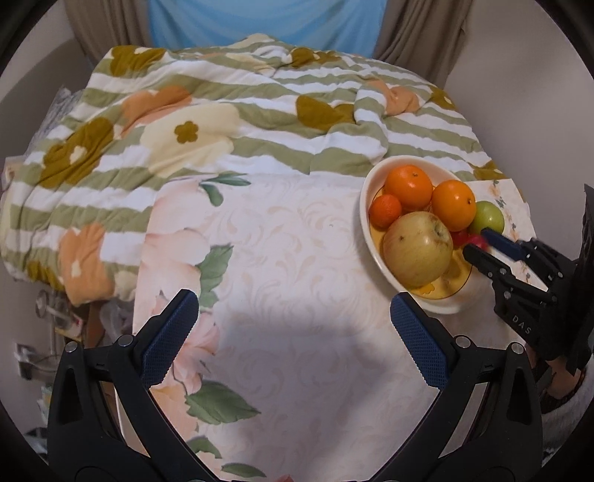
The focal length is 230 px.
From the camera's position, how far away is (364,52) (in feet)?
3.510

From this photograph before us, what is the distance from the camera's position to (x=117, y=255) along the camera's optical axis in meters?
0.382

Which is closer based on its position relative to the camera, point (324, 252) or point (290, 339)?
point (290, 339)

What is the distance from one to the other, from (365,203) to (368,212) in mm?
16

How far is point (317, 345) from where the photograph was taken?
0.190m

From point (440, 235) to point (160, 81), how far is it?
0.809 m

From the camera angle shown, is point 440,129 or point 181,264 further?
point 440,129

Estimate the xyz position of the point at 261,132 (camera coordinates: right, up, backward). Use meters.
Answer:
(-0.089, 0.248, -0.563)

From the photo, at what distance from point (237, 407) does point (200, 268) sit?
14.3 centimetres

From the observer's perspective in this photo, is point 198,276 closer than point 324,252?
Yes

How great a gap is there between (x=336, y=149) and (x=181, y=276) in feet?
1.352

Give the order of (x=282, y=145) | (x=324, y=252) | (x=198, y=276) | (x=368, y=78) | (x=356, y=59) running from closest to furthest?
(x=198, y=276), (x=324, y=252), (x=282, y=145), (x=368, y=78), (x=356, y=59)

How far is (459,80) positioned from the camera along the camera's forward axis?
32.29 inches

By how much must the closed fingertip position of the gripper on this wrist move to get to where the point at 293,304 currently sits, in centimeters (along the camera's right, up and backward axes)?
(-0.2, -3.8, -7.5)

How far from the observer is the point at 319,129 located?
1.874 ft

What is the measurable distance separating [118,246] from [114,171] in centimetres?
24.8

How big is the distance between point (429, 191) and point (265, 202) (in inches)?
7.44

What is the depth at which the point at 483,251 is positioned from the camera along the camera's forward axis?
154mm

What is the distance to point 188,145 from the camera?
0.511 metres

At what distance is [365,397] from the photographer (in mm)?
167

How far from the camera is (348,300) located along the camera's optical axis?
21.1 cm

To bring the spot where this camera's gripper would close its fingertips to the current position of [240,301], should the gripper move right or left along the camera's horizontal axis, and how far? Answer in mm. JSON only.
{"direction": "left", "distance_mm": 51}

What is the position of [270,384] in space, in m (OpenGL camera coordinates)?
(-0.023, -0.143, -0.170)

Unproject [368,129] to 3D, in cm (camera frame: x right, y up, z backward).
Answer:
(18.0, 23.8, -50.5)

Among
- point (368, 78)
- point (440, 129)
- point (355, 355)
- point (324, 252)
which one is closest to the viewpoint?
point (355, 355)

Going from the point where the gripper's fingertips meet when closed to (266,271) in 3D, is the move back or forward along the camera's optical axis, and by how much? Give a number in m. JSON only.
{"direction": "forward", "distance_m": 0.088}

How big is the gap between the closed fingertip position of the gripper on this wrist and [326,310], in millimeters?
92
